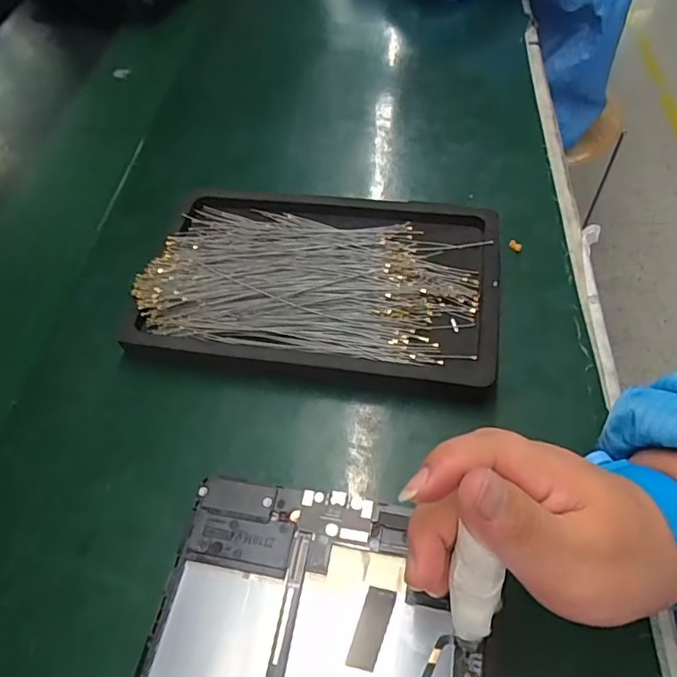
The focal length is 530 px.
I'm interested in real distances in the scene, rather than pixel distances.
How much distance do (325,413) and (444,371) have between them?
0.250 ft

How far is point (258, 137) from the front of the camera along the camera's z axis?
1.601 feet

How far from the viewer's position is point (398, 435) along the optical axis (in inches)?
12.47

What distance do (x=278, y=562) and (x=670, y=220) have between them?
1.53 meters

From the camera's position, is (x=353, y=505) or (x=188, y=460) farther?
(x=188, y=460)

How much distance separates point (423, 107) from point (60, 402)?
1.314 feet

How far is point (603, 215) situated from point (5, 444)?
146.7cm

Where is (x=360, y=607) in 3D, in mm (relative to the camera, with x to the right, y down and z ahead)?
(10, 124, 243)

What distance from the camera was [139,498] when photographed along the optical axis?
305 millimetres

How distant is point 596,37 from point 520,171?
381 millimetres

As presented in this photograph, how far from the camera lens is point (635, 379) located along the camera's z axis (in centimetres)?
110.7

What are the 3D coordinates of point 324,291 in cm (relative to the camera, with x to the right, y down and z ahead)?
(-0.9, -3.1, 35.0)

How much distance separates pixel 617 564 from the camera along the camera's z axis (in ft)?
0.59

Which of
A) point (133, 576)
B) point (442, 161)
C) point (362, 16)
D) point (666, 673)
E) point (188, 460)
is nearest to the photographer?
point (666, 673)

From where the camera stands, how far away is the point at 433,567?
0.648 ft

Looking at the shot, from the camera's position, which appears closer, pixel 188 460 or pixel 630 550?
pixel 630 550

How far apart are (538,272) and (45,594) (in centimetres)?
36.5

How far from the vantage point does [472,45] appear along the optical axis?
57.9cm

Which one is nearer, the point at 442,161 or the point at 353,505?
the point at 353,505

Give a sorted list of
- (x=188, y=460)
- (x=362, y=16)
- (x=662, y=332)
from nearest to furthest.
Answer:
(x=188, y=460) → (x=362, y=16) → (x=662, y=332)

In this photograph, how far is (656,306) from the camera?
3.968 ft

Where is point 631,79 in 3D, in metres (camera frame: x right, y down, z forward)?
(0.891, -0.791, 1.605)

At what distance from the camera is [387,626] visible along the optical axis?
23.9 centimetres
